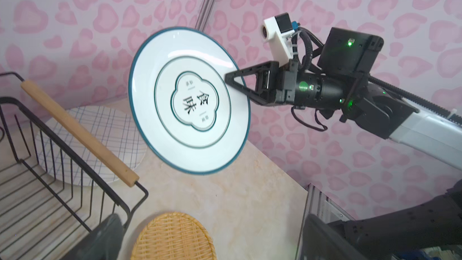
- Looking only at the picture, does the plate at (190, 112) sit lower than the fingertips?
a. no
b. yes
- a
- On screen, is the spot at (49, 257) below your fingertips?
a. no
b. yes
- b
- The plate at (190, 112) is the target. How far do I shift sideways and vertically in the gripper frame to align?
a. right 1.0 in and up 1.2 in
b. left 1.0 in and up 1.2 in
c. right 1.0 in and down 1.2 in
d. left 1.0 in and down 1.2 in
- d
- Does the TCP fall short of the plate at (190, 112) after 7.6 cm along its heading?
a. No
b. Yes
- b
